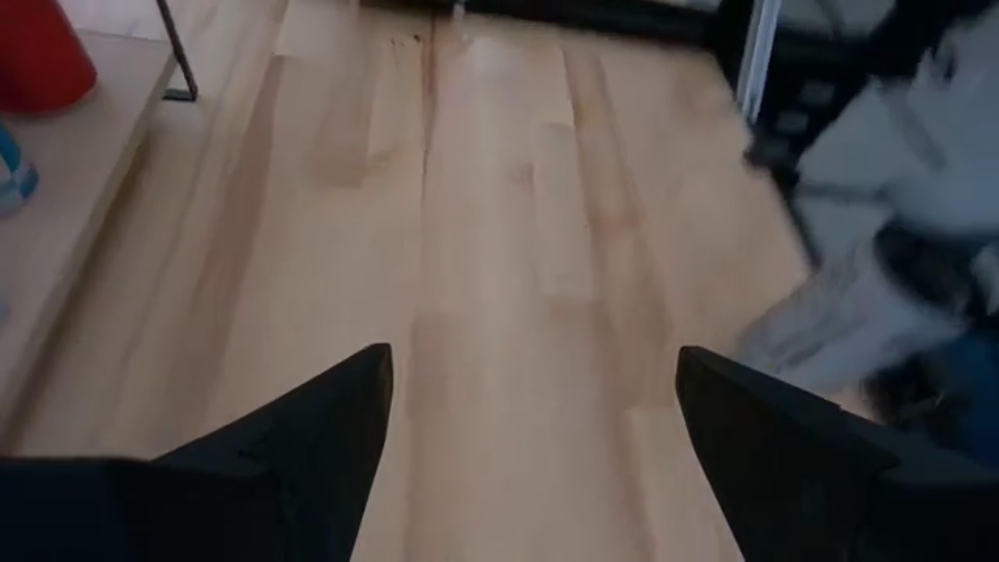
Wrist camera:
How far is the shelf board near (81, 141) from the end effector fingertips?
34.7 centimeters

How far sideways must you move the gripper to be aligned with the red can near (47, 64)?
27.2 centimeters left

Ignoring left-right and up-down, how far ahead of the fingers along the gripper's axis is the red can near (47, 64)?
21.6 centimeters

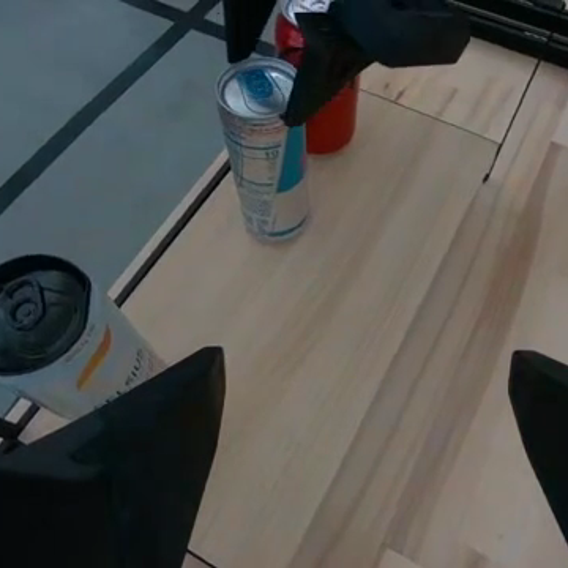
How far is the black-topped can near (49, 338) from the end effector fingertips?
15.4 centimeters

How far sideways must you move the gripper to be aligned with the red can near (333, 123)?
1.2 centimeters left

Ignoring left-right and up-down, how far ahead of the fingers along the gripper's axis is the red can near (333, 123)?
34.5 centimeters

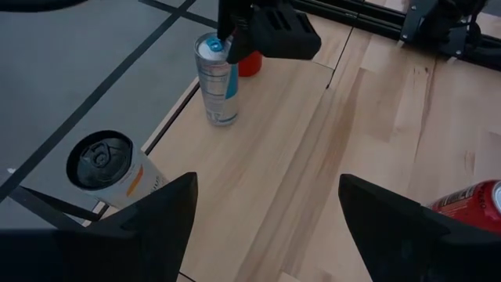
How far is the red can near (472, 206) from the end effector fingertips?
31.3 centimeters

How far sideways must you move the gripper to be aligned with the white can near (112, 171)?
12.4 centimeters left

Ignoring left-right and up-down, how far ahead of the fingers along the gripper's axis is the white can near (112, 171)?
8.7 centimeters

